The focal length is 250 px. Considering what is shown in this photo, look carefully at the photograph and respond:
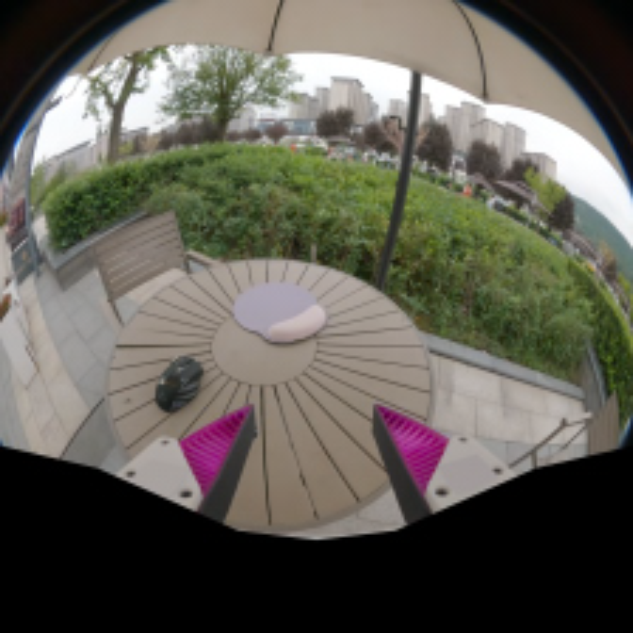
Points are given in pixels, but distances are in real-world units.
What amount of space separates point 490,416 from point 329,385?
5.019ft

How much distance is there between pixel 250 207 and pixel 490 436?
2.712 m

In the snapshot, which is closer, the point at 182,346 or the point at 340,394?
the point at 340,394

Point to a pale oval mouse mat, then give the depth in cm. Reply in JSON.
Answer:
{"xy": [281, 309], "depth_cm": 64.1}

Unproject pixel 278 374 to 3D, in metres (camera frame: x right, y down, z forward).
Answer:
(-0.078, 0.119, 0.487)

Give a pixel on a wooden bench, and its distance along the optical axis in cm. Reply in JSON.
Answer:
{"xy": [137, 255], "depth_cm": 90.2}

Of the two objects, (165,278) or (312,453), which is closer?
(312,453)

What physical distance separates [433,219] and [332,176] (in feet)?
3.192

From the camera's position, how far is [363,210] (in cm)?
177.7

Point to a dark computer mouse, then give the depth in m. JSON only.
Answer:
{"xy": [179, 380], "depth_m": 0.399}

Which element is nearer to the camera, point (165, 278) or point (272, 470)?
point (272, 470)

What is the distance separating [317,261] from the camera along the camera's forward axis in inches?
80.40

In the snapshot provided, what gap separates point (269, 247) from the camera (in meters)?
2.144

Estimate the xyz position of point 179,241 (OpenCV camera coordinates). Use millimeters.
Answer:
(-698, -376, 1077)

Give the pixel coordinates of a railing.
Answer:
(538, 447)

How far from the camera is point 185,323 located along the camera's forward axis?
563mm

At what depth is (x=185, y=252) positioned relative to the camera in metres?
1.120

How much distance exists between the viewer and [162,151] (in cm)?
268.5

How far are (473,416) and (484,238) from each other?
1306 millimetres

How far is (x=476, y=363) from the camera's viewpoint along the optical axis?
5.399ft

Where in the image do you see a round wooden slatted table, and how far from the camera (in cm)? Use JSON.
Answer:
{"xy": [354, 354], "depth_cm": 55.0}

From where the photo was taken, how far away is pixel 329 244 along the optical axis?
1.925 metres

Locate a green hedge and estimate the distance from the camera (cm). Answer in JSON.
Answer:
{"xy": [340, 204], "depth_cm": 187.9}
